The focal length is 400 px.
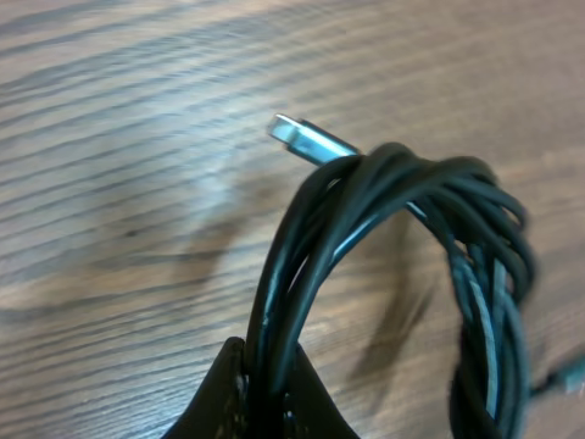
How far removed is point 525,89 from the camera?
0.748 feet

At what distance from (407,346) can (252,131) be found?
13.4cm

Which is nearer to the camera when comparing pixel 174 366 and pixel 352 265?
pixel 174 366

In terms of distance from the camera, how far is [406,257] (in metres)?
0.205

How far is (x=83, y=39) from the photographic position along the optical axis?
0.155 m

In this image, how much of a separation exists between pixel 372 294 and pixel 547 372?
12.7 cm

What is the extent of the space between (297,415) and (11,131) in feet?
0.507

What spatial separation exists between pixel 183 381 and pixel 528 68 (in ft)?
0.802

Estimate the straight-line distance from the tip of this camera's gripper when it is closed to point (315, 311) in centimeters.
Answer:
9.7

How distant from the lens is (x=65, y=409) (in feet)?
0.511

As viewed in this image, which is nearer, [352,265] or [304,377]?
[304,377]

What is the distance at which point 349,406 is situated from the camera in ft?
0.646

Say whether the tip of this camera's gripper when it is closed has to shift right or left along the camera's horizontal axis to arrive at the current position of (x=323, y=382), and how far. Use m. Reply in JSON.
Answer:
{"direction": "right", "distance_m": 0.021}

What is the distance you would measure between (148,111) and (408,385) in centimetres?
18.4

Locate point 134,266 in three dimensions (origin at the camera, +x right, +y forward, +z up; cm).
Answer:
(-6.7, 16.3, -2.0)

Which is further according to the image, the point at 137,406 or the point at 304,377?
the point at 137,406

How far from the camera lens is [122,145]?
6.33 inches

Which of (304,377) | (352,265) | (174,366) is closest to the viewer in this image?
(304,377)

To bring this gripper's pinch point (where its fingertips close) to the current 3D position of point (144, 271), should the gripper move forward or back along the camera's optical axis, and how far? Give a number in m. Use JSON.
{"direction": "forward", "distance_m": 0.070}

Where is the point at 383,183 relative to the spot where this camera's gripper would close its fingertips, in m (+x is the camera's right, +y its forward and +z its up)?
(0.028, 0.000, 0.042)

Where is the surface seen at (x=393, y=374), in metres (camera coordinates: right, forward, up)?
(0.051, 0.205, -0.079)

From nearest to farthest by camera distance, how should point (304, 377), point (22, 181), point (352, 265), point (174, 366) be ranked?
point (304, 377) < point (22, 181) < point (174, 366) < point (352, 265)

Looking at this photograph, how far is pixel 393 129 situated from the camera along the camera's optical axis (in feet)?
0.661

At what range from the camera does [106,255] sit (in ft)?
0.523

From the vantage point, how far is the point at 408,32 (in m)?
0.203

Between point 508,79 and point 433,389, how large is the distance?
0.568 ft

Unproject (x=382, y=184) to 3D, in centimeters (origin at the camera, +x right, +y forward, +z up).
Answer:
(2.1, 9.5, 0.8)
